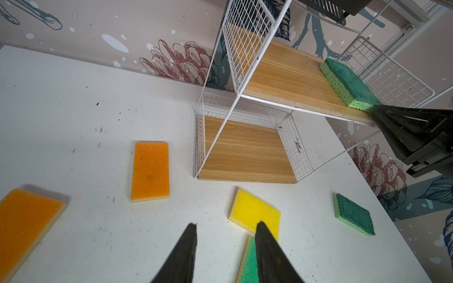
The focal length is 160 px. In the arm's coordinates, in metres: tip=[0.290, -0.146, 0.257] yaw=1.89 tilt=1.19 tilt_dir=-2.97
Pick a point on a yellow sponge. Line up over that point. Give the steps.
Yellow sponge: pixel (255, 212)
Where the gripper would land: (171, 263)
Gap right in the picture ~ 0.162 m
Gap up in the picture ~ 0.088 m
Picture right, in the arm's axes = (cos(yaw), sin(yaw)) = (cos(1.89), sin(1.89)) = (-0.314, 0.949)
Picture up, in the arm's axes = (-sin(yaw), cos(yaw)) = (-0.949, -0.314)
Move = gap right * picture right + gap up * picture up = 0.162 * (-0.314, 0.949) + 0.088 * (-0.949, -0.314) = (-0.134, 0.126) m
Target = tip + move = (0.290, -0.146) + (-0.134, 0.126) = (0.156, -0.020) m
Length of the move = sqrt((-0.134)**2 + 0.126**2) = 0.184 m
Lined up before moving (within 0.02 m)? 0.184 >= 0.02, so no
